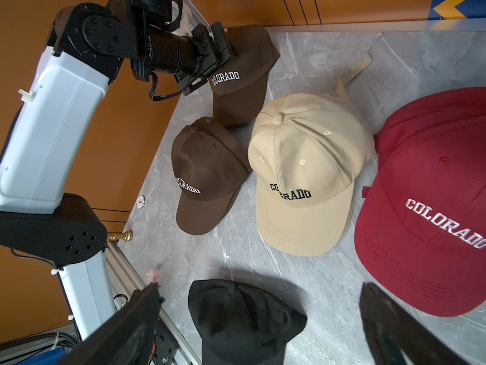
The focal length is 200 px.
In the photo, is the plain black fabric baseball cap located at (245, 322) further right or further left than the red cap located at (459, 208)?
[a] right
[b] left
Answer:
[b]
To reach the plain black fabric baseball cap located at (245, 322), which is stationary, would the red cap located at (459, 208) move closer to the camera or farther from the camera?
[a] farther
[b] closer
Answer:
[a]
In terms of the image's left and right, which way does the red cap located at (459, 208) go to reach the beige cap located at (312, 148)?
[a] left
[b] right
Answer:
[a]
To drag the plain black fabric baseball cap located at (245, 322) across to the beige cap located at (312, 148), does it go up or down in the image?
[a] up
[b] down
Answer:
[a]
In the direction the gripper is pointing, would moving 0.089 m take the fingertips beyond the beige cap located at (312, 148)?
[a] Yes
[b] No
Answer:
[b]
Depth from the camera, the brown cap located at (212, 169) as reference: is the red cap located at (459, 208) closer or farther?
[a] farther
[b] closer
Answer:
[b]
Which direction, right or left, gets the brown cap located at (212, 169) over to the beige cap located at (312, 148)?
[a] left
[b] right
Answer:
[b]
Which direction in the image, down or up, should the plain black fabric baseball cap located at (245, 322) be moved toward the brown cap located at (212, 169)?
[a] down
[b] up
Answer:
[b]
